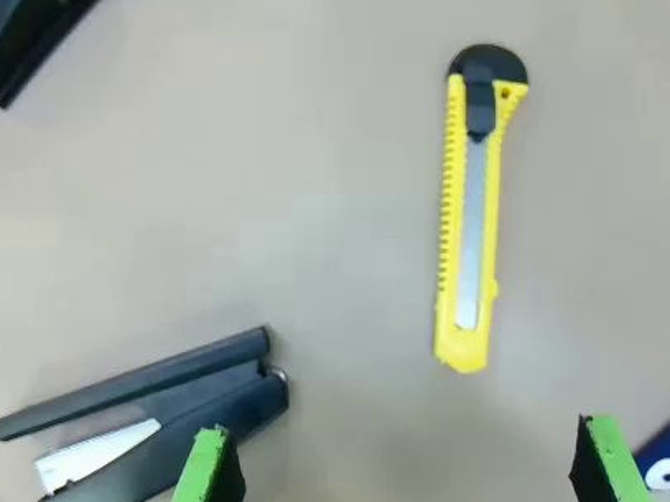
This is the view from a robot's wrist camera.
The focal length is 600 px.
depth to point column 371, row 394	24 cm
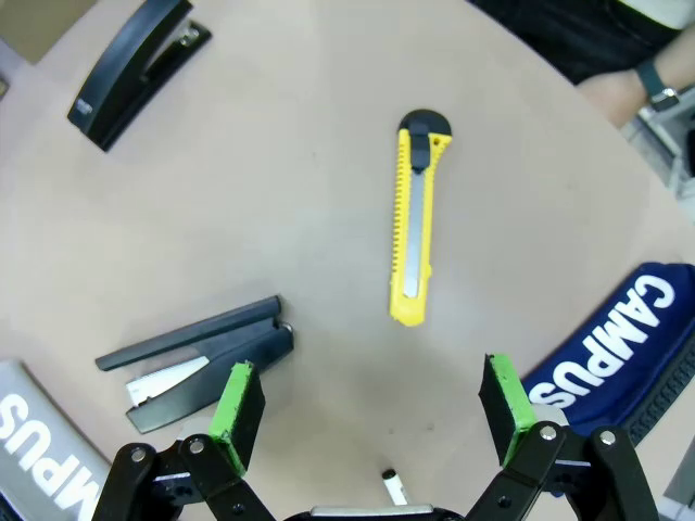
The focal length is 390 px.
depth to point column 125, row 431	22 cm
